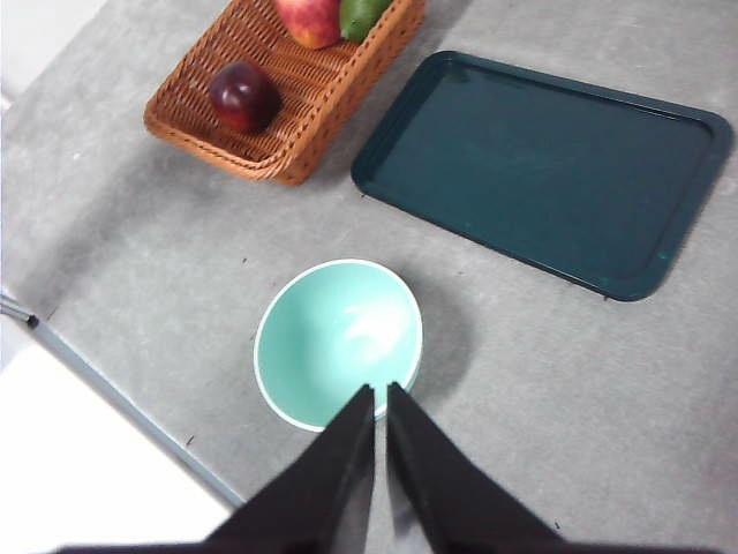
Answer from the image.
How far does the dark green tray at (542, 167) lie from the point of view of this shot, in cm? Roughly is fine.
The dark green tray at (542, 167) sits about 41 centimetres away.
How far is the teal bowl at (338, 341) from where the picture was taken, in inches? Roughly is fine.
About 16 inches from the camera.
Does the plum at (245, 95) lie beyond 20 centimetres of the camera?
Yes.
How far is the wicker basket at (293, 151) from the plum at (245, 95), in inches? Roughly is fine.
My estimate is 4 inches.
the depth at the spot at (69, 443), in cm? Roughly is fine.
It's 44 centimetres away.
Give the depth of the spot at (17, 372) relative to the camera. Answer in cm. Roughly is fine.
It's roughly 49 centimetres from the lens.
